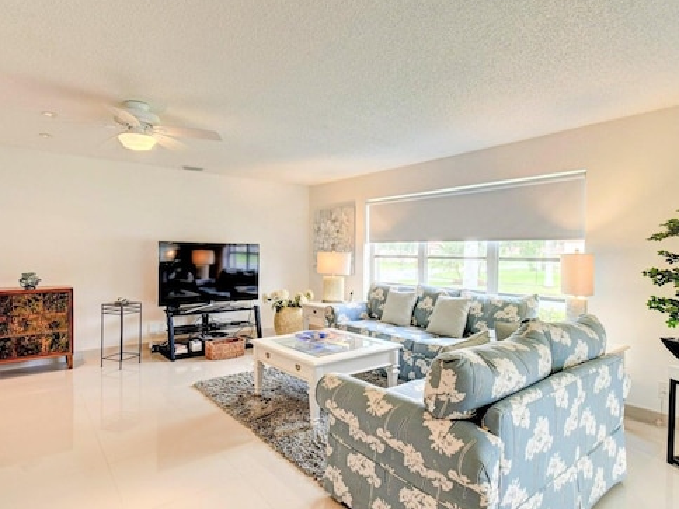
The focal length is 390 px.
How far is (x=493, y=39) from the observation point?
210 centimetres

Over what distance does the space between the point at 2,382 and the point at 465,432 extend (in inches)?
177

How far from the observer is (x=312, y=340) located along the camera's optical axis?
139 inches

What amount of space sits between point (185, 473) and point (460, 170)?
3.87m

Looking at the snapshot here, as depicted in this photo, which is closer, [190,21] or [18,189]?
[190,21]

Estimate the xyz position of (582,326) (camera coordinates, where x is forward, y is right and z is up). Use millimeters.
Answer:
(2158, 1314, -387)

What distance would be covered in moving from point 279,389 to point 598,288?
9.75 ft

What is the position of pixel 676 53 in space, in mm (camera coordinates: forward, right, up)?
(2258, 1882, 1120)

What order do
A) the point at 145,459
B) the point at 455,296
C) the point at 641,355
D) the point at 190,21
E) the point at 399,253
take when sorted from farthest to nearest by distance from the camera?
the point at 399,253
the point at 455,296
the point at 641,355
the point at 145,459
the point at 190,21

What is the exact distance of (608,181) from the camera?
3.39 meters

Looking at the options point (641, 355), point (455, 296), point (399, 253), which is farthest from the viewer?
point (399, 253)

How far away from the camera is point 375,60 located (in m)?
2.32

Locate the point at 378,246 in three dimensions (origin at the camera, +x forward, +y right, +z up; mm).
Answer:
(5691, 551, 120)

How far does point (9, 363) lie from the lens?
13.4 ft

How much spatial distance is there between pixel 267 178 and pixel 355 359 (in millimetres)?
3657

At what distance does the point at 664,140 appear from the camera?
3103mm

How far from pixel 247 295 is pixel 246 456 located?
313 centimetres

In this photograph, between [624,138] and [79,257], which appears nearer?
[624,138]

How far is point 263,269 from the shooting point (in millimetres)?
6211

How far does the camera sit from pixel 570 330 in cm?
204

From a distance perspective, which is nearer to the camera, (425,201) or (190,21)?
(190,21)

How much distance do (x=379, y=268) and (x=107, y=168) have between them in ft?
12.4

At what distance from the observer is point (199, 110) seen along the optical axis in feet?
10.2
